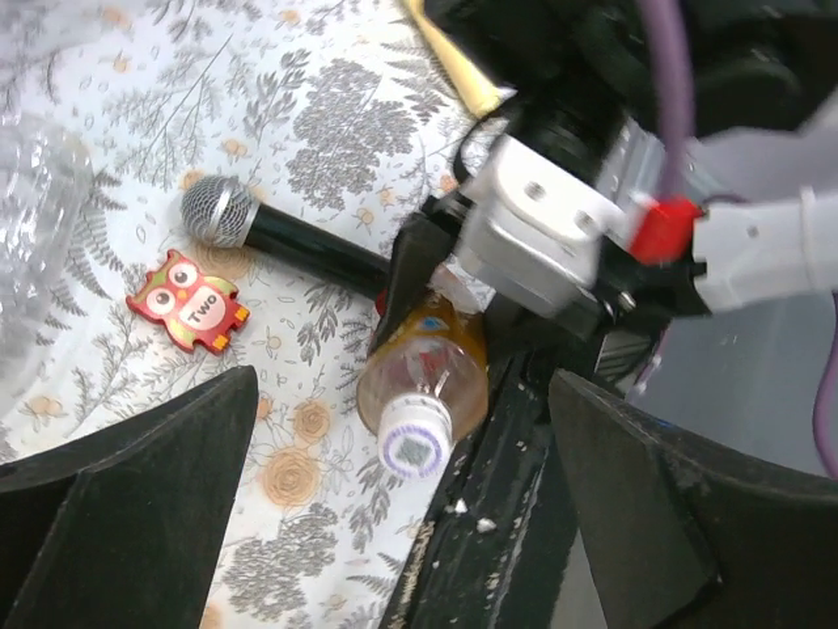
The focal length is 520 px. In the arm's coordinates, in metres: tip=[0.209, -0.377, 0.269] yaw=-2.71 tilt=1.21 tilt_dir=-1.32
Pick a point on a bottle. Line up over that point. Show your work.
Bottle: at (423, 387)
Going straight down, the gripper lands at: (258, 435)
Offset right in the image ≈ 0.041 m
Offset up in the image ≈ 0.012 m
Image right, in the arm's axes = (cos(yaw), sin(yaw)) = (cos(-2.71), sin(-2.71)) = (-0.908, -0.418)
Image up, in the arm's axes = (-sin(yaw), cos(yaw)) = (0.418, -0.908)
Move = offset right * image right + offset up * image up = 0.041 * (-0.908, -0.418) + 0.012 * (0.418, -0.908) = (-0.032, -0.028) m
New position = tip + move = (0.209, -0.377) + (-0.032, -0.028) = (0.177, -0.405) m
Distance to move = sqrt((-0.032)^2 + (-0.028)^2) = 0.043 m
Lined up before moving (within 0.02 m)? 0.043 >= 0.02, so no
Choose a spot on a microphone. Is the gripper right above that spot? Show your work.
Microphone: at (223, 215)
Going straight down, the gripper lands at: (258, 435)
Offset right in the image ≈ -0.045 m
Offset up in the image ≈ 0.139 m
Image right, in the arm's axes = (cos(yaw), sin(yaw)) = (cos(-2.71), sin(-2.71)) = (-0.908, -0.418)
Image up, in the arm's axes = (-sin(yaw), cos(yaw)) = (0.418, -0.908)
Move = offset right * image right + offset up * image up = -0.045 * (-0.908, -0.418) + 0.139 * (0.418, -0.908) = (0.099, -0.107) m
New position = tip + move = (0.209, -0.377) + (0.099, -0.107) = (0.308, -0.484) m
Distance to move = sqrt(0.099^2 + (-0.107)^2) = 0.146 m
Lined up (within 0.02 m)? 0.146 >= 0.02, so no
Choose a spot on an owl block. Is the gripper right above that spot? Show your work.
Owl block: at (197, 307)
Going straight down, the gripper lands at: (258, 435)
Offset right in the image ≈ -0.052 m
Offset up in the image ≈ 0.082 m
Image right, in the arm's axes = (cos(yaw), sin(yaw)) = (cos(-2.71), sin(-2.71)) = (-0.908, -0.418)
Image up, in the arm's axes = (-sin(yaw), cos(yaw)) = (0.418, -0.908)
Move = offset right * image right + offset up * image up = -0.052 * (-0.908, -0.418) + 0.082 * (0.418, -0.908) = (0.081, -0.053) m
New position = tip + move = (0.209, -0.377) + (0.081, -0.053) = (0.290, -0.430) m
Distance to move = sqrt(0.081^2 + (-0.053)^2) = 0.097 m
Lined up (within 0.02 m)? 0.097 >= 0.02, so no
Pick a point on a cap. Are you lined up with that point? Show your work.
Cap: at (414, 429)
Going straight down, the gripper lands at: (258, 435)
Offset right in the image ≈ 0.027 m
Offset up in the image ≈ -0.008 m
Image right, in the arm's axes = (cos(yaw), sin(yaw)) = (cos(-2.71), sin(-2.71)) = (-0.908, -0.418)
Image up, in the arm's axes = (-sin(yaw), cos(yaw)) = (0.418, -0.908)
Move = offset right * image right + offset up * image up = 0.027 * (-0.908, -0.418) + (-0.008) * (0.418, -0.908) = (-0.028, -0.004) m
New position = tip + move = (0.209, -0.377) + (-0.028, -0.004) = (0.181, -0.381) m
Distance to move = sqrt((-0.028)^2 + (-0.004)^2) = 0.028 m
Lined up (within 0.02 m)? 0.028 >= 0.02, so no
